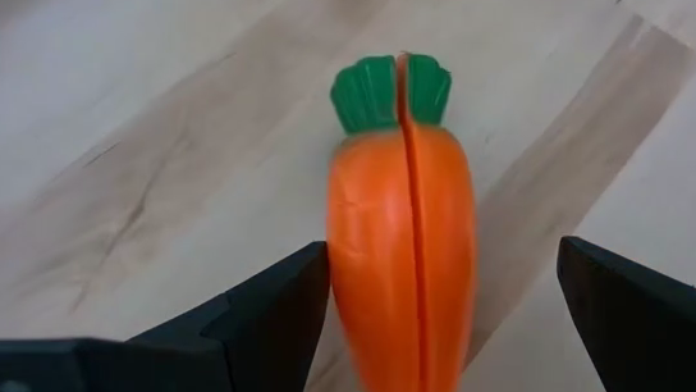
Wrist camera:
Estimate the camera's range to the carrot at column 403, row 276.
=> The depth is 8.9 centimetres.
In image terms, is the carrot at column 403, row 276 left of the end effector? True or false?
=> True
